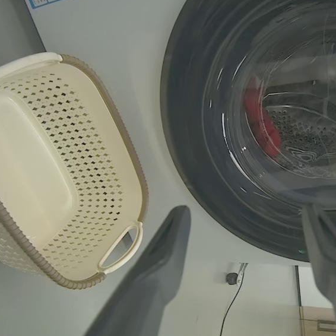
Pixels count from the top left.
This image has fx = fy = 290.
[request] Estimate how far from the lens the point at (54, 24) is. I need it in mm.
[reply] 462
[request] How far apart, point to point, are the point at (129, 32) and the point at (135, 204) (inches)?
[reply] 9.9
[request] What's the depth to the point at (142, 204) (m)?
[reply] 0.483
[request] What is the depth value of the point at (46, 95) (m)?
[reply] 0.465
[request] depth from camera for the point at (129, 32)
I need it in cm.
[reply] 41.6
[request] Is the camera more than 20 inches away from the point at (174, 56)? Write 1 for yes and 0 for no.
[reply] 0
